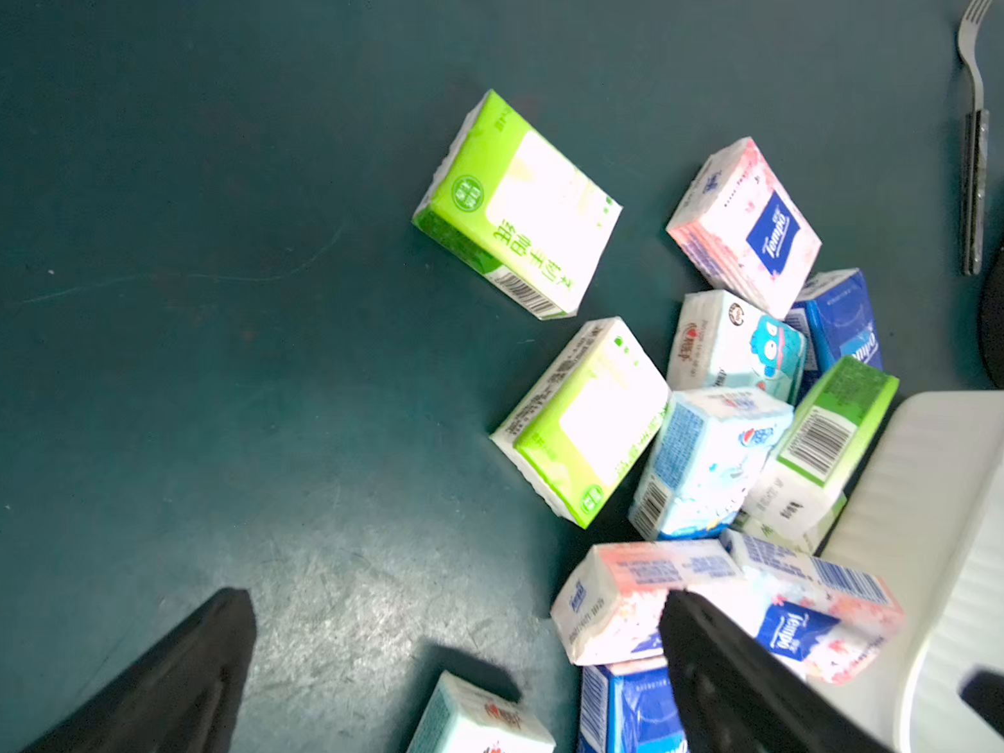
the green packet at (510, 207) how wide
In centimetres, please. 7.2 cm
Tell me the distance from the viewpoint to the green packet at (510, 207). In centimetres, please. 16.5 cm
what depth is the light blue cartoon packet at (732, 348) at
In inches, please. 8.2 in
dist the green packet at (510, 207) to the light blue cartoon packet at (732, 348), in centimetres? 13.0 cm
